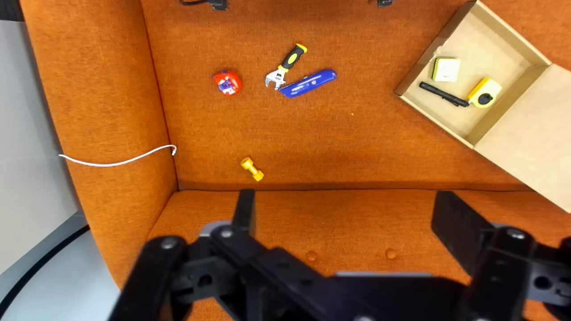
How far is it from pixel (x=158, y=126) over to the small yellow-and-white block located at (x=446, y=69)? (Unit: inches) A rough figure will do. Leave out the unit. Answer missing if you can't see it.
28
Depth of the yellow tape measure from the viewer? (Unit: inches) A rough figure will do. Leave out the unit. Answer missing if you can't see it.
31
At which pixel can you see a black pen, and how far away, in inches? Answer missing if you can't see it.
(x=443, y=94), 31 inches
What is the Euclidean distance between pixel (x=333, y=116) and pixel (x=476, y=238)? (Unit: inches) A rough figure will do. Leave out the unit.
28
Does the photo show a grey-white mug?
No
